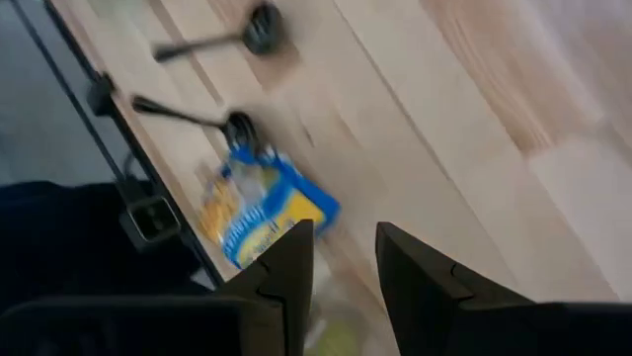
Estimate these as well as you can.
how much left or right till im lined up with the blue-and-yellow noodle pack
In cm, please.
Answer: 5.4 cm to the left
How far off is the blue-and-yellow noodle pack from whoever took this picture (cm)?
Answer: roughly 25.0 cm
